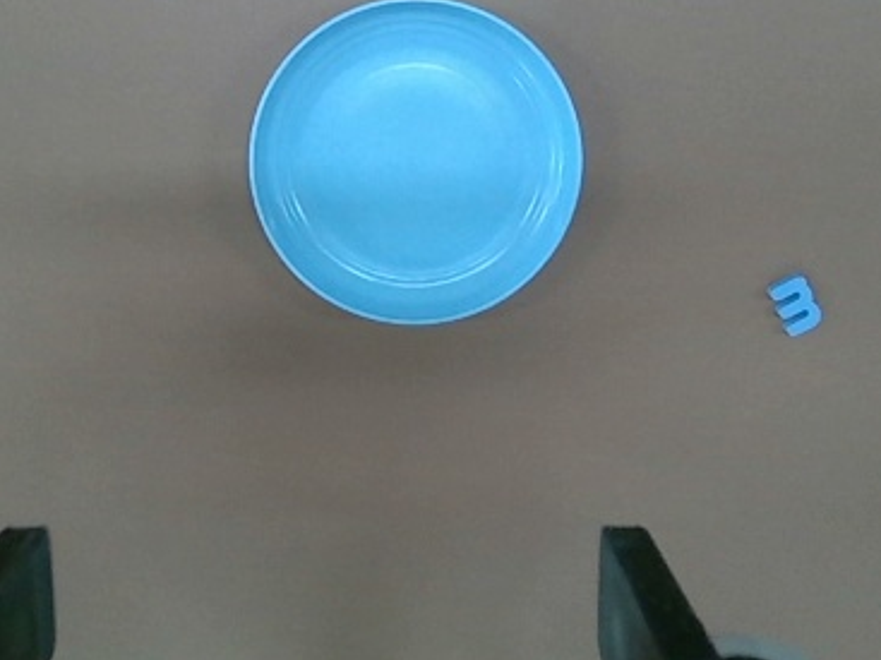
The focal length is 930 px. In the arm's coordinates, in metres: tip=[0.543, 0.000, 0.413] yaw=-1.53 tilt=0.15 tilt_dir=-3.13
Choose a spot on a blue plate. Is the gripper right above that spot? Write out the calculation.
Blue plate: pixel (414, 130)
Where the gripper would land: (372, 136)
Gap right in the picture ~ 0.026 m
Gap up in the picture ~ 0.003 m
Picture right, in the arm's axes = (cos(yaw), sin(yaw)) = (cos(-1.53), sin(-1.53)) = (0.041, -0.999)
Picture up, in the arm's axes = (-sin(yaw), cos(yaw)) = (0.999, 0.041)
Move = gap right * picture right + gap up * picture up = 0.026 * (0.041, -0.999) + 0.003 * (0.999, 0.041) = (0.004, -0.026) m
New position = tip + move = (0.543, 0.000) + (0.004, -0.026) = (0.547, -0.026) m
Distance to move = sqrt(0.004**2 + (-0.026)**2) = 0.026 m
Lined up (within 0.02 m)? 0.026 >= 0.02, so no
